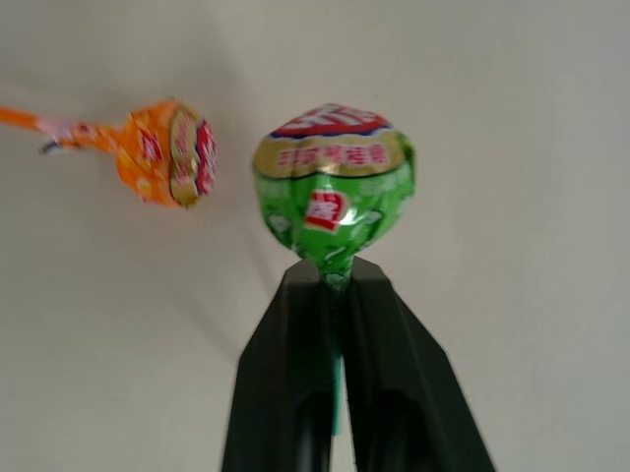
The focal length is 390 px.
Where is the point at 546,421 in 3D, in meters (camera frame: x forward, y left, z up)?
(0.126, -0.079, -0.061)

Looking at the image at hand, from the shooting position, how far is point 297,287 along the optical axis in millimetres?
78

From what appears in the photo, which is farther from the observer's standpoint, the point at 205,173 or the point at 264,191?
the point at 205,173

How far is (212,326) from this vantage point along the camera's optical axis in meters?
0.12

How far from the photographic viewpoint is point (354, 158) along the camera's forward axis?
7.0 centimetres

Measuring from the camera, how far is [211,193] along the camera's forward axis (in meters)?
0.12

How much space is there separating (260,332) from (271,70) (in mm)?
95

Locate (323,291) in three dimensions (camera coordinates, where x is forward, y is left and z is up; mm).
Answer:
(77, -3, -11)

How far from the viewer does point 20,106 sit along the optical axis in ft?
0.39

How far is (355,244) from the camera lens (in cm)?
7.2

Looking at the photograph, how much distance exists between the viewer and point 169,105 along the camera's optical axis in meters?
0.11

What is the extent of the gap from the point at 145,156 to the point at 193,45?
4.6 cm

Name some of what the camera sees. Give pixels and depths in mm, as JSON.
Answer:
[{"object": "green lollipop", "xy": [333, 192], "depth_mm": 68}]

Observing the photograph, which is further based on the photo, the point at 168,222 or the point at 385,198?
the point at 168,222

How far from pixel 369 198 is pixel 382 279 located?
2.0 centimetres

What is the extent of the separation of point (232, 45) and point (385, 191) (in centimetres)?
9.1

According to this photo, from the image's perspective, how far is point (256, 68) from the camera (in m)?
0.13

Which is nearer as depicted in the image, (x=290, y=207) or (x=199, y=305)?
(x=290, y=207)
